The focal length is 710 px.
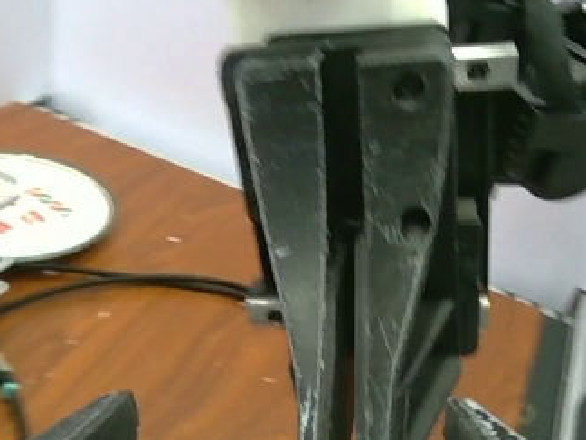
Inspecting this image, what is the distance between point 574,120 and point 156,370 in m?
0.399

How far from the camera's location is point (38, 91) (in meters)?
0.988

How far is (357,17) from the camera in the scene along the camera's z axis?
19.5 centimetres

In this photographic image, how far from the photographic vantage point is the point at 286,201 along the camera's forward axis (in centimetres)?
18.6

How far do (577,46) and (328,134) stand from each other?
16.0 cm

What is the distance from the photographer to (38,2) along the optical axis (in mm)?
924

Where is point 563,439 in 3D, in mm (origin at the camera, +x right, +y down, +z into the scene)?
(232, 187, 578)

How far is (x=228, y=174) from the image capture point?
93.9 centimetres

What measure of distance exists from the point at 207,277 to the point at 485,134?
0.492m

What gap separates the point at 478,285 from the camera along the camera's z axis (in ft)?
0.698

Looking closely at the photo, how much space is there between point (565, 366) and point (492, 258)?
185mm

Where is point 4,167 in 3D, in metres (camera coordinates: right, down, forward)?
(-0.304, -0.054, 0.766)

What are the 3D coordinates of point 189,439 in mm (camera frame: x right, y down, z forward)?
(-76, 160, 506)

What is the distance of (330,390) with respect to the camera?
17.1cm

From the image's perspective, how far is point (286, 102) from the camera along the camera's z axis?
7.21 inches

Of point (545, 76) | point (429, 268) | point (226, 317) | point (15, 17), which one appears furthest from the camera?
point (15, 17)

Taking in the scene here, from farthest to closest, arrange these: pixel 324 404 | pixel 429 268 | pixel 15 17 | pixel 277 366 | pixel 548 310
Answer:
pixel 15 17
pixel 548 310
pixel 277 366
pixel 429 268
pixel 324 404

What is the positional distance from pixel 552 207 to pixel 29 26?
676mm

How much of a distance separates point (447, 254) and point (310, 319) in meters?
0.047

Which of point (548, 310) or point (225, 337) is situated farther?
point (548, 310)

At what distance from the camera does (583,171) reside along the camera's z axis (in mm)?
284

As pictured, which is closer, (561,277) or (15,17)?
(561,277)

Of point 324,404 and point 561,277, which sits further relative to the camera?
point 561,277
